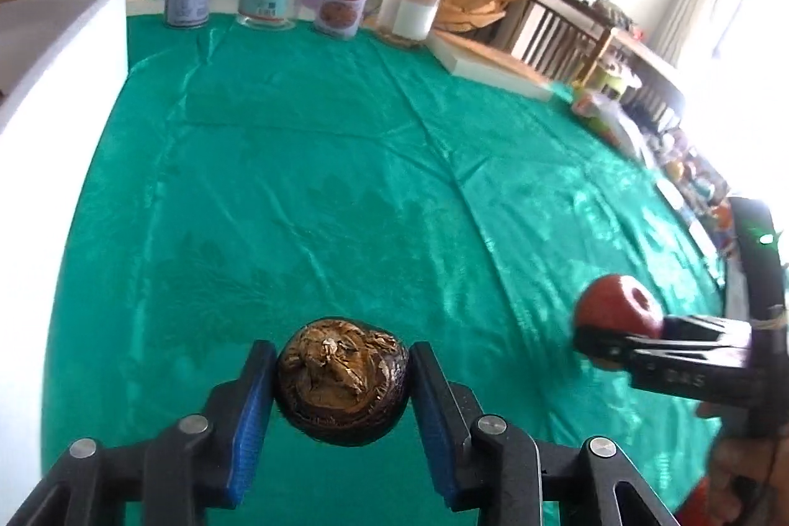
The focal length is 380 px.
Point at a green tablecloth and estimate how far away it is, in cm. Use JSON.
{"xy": [282, 164], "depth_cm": 28.2}
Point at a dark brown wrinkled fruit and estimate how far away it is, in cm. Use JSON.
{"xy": [342, 378], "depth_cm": 9.7}
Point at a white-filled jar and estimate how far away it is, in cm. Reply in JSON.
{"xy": [410, 9], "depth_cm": 46.7}
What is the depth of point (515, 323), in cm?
24.1
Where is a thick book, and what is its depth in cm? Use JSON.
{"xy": [493, 64], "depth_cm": 51.1}
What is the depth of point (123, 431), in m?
0.145
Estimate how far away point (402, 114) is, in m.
0.375
